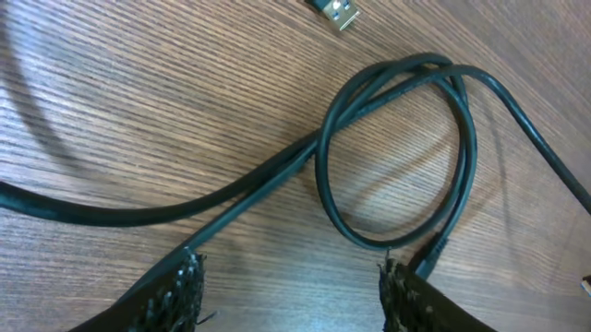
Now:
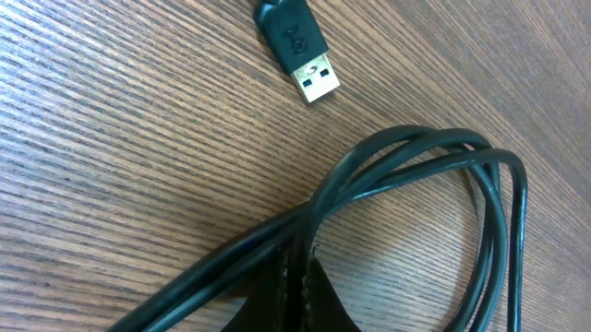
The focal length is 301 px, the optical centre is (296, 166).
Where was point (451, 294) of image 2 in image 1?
[437, 185]
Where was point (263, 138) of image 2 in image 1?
[294, 67]
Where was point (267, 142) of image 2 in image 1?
[296, 69]
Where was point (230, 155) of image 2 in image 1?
[273, 79]
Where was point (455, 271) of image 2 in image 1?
[440, 167]
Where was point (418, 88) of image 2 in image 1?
[407, 23]
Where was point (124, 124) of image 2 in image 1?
[207, 60]
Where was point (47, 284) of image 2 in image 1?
[176, 161]
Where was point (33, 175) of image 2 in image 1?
[162, 95]
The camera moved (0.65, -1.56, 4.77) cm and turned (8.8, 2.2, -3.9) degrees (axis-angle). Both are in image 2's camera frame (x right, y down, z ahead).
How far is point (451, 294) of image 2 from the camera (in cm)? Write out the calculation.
Match in image 1: (437, 185)
Lens distortion: small
Corrected for the turn = (437, 185) rotated by (-8.8, -2.2, 3.9) degrees = (423, 241)
Disparity in y = 241 − 294 = -53 px
Pixels from centre = 241 − 166 = 75 px
Depth = (focal length × move down − pixels from centre × move ahead) / disparity = (301 × (-1.56) − 75 × 4.77) / (-53) = (-469.56 − 357.75) / (-53) = -827.31 / (-53) = 15.6 cm
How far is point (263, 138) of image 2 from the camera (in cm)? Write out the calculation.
Match in image 1: (294, 67)
Lens distortion: small
Corrected for the turn = (294, 67) rotated by (-8.8, -2.2, 3.9) degrees = (288, 116)
Disparity in x = 288 − 263 = 25 px
Pixels from centre = 288 − 296 = -8 px
Depth = (focal length × move right − pixels from centre × move ahead) / disparity = (301 × 0.65 − (-8) × 4.77) / 25 = (195.65 − (-38.16)) / 25 = 233.81 / 25 = 9.4 cm
